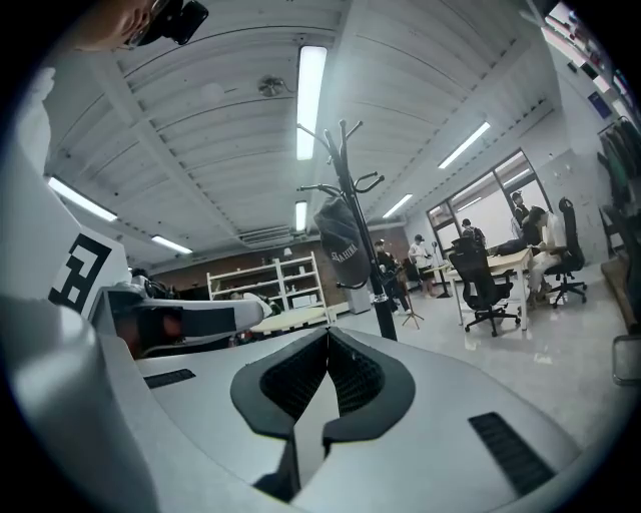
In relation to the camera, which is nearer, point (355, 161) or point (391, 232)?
point (355, 161)

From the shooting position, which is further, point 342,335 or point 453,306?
point 453,306

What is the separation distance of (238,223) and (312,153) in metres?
2.616

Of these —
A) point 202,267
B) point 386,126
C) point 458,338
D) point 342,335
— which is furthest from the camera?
point 202,267

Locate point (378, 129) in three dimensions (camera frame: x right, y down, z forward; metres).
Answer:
(0.681, -1.739, 1.639)

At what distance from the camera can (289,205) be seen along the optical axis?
3.106m

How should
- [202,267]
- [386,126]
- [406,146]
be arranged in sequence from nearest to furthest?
[386,126] < [406,146] < [202,267]

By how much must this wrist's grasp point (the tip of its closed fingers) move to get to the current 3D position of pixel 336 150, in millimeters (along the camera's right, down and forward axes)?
(40, -493, 440)

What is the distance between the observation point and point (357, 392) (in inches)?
2.73

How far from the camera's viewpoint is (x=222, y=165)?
1.626m

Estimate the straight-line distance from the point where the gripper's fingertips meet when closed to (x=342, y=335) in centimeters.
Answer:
2.0

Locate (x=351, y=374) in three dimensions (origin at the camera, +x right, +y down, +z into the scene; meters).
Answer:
(0.014, 0.070, 0.076)

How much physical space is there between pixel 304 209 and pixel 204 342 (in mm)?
2872

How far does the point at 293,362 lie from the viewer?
0.072m

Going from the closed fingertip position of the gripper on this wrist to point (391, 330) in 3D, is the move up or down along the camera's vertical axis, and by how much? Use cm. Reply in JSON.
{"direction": "down", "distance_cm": 17.4}

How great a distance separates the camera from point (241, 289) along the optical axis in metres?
3.610

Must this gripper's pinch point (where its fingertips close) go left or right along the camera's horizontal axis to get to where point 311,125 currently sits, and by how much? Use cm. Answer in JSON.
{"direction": "left", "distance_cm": 14.4}

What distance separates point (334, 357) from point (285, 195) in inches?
119.57

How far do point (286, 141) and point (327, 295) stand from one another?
367.1 centimetres

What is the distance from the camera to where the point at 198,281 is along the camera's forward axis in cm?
351.8

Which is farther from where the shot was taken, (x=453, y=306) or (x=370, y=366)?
(x=453, y=306)

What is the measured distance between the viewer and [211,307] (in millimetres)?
92

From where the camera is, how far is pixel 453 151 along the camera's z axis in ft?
5.526

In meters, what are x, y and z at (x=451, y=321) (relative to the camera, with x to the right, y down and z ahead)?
(1.833, 0.951, 1.779)

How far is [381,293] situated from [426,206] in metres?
4.693

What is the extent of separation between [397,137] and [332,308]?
3915 mm

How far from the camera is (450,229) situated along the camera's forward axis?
3.578m
